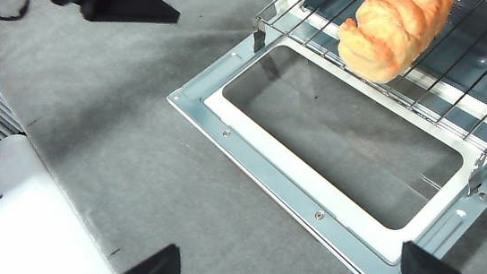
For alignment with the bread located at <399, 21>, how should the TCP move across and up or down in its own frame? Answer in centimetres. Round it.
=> right 8; up 6
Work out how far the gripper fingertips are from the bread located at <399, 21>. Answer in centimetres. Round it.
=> 23
